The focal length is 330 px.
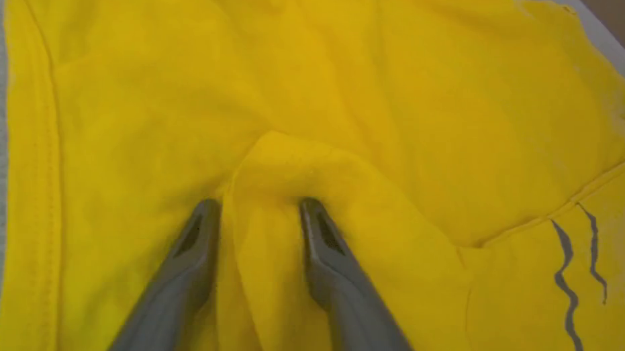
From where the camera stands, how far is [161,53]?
0.105 m

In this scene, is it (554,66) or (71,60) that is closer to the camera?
(71,60)

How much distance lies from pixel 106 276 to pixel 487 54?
225mm

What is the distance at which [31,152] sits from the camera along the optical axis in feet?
0.268

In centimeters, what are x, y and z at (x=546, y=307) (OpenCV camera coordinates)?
(9.5, 5.4, 14.6)

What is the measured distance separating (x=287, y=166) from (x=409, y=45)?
111 millimetres

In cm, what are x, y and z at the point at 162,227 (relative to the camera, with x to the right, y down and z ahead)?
(-4.1, 1.4, 8.7)

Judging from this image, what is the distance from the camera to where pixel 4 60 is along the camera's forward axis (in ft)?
0.293

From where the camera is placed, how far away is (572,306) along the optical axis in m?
0.155

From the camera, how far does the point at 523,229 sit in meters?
0.156

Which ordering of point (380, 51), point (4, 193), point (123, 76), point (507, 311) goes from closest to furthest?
point (4, 193) → point (123, 76) → point (507, 311) → point (380, 51)

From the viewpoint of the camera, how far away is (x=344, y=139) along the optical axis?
0.131 m

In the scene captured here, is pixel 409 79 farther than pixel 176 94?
Yes

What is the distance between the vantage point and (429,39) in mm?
185

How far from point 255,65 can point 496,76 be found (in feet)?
0.487

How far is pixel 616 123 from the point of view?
0.236 m

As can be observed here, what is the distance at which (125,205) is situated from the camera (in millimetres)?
86

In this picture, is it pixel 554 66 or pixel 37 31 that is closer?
pixel 37 31

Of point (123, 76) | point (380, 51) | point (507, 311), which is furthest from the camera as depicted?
point (380, 51)

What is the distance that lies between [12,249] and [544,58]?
0.292 m

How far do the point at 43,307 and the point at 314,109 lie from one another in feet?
0.344

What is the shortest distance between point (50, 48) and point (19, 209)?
0.053m

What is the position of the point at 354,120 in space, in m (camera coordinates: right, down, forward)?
(0.017, -0.022, 0.137)
